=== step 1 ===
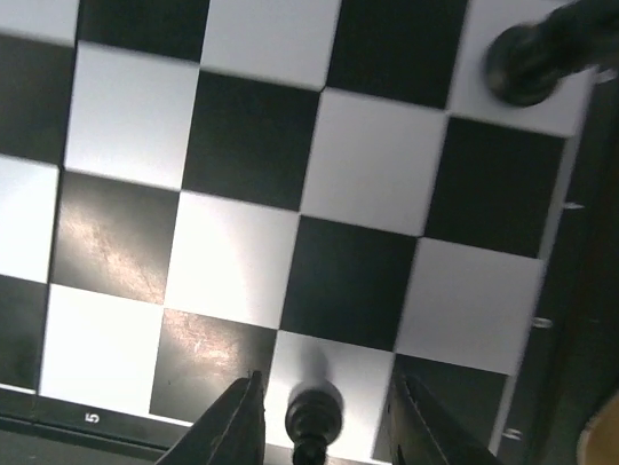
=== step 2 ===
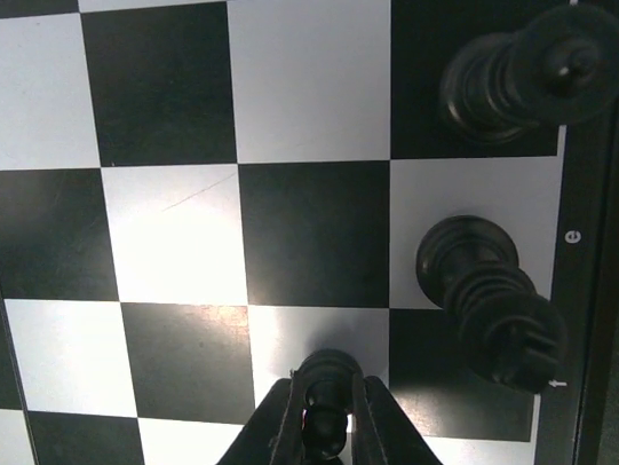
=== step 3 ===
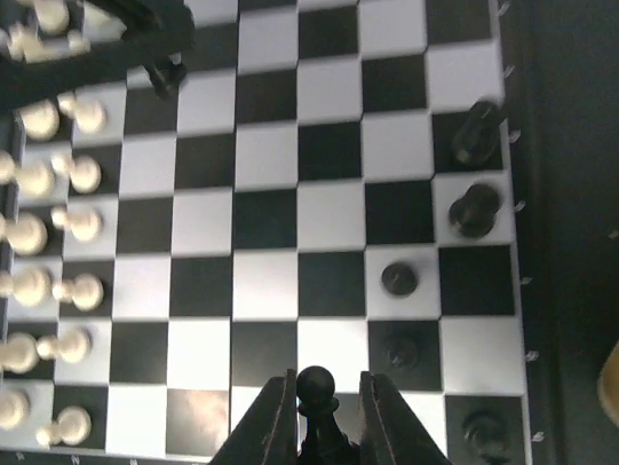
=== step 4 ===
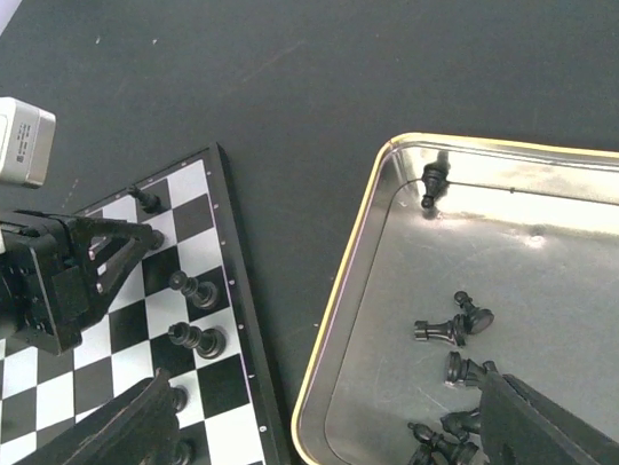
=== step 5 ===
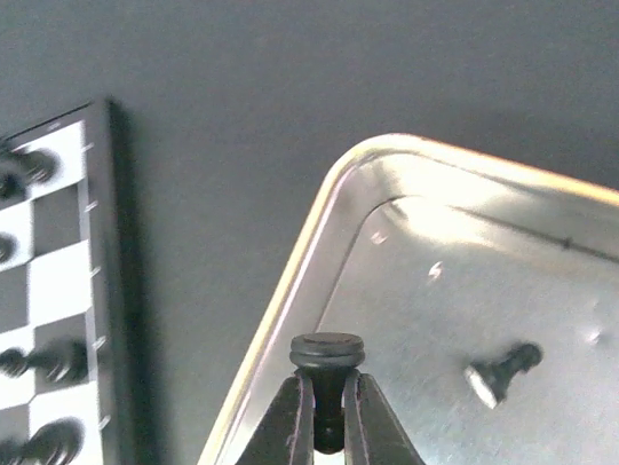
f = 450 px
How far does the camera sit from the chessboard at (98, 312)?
19.1 cm
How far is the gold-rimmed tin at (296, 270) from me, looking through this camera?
13.0 cm
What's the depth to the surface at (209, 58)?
23.0 cm
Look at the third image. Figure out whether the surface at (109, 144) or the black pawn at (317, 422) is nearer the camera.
the black pawn at (317, 422)
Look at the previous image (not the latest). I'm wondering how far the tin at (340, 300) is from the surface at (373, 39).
23.5 cm
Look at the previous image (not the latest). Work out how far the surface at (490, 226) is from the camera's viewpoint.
27.1 cm
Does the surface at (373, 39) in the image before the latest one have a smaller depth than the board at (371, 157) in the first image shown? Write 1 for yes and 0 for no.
0
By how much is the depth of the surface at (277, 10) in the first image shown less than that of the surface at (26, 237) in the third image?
12.0 cm
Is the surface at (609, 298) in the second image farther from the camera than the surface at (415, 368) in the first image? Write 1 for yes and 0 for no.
0
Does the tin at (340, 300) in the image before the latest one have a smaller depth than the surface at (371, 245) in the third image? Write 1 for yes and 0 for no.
0
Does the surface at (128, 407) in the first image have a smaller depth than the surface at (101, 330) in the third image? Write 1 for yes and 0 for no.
1
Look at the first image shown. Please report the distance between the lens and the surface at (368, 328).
11.8 cm
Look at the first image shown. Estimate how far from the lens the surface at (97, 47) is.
11.4 cm
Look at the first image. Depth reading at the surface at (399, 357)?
11.8 cm
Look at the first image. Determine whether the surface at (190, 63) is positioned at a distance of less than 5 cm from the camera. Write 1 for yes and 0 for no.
0
